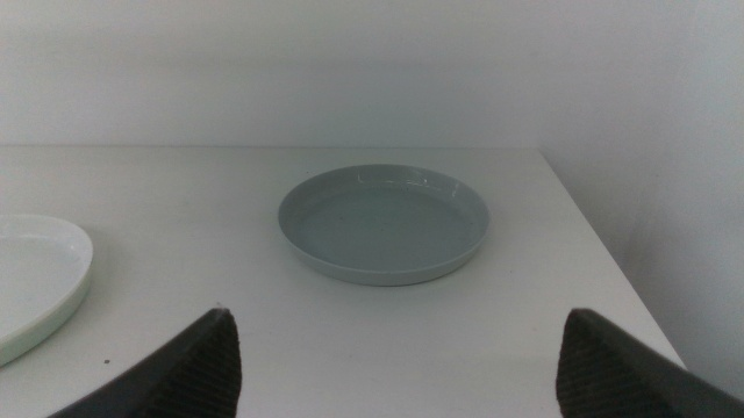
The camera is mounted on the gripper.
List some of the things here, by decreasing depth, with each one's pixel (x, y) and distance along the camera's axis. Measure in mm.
1. gray round tray: [379, 224]; 480 mm
2. white round plate: [45, 261]; 416 mm

